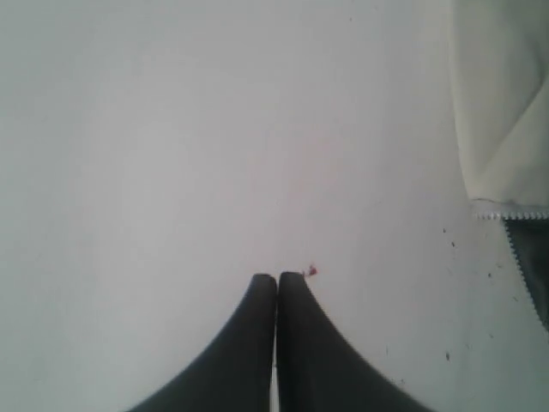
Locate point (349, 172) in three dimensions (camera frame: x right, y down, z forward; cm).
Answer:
(5.3, -1.0, 29.1)

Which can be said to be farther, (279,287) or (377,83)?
(377,83)

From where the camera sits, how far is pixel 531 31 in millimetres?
271

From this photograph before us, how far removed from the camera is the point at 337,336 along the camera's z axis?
0.085 meters

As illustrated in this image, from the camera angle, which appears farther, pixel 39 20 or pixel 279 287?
pixel 39 20

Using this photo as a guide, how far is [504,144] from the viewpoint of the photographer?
0.268 metres

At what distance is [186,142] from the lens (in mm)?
293

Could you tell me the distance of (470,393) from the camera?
295 millimetres

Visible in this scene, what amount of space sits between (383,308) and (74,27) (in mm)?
287

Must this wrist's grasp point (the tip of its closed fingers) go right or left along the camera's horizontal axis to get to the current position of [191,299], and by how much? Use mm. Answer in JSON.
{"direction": "left", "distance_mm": 58}

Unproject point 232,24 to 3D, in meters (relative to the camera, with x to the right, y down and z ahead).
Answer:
(-0.028, -0.113, 0.294)

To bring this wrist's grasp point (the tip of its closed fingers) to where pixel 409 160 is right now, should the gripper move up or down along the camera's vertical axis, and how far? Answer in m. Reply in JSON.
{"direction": "up", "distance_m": 0.050}

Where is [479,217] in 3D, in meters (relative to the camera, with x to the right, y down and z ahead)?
(0.141, 0.021, 0.289)

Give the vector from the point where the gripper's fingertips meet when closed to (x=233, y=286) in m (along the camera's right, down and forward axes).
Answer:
(-0.029, 0.037, 0.174)

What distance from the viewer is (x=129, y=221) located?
29.3 centimetres

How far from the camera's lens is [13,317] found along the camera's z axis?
0.959ft

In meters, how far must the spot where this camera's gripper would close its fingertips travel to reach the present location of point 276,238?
0.172

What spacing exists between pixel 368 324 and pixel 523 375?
114 millimetres

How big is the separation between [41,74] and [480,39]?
0.294 m

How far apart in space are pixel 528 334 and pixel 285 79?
24.4 centimetres

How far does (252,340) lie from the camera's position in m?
0.081

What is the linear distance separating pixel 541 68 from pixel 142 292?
30.1 cm

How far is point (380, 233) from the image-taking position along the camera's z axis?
292 mm
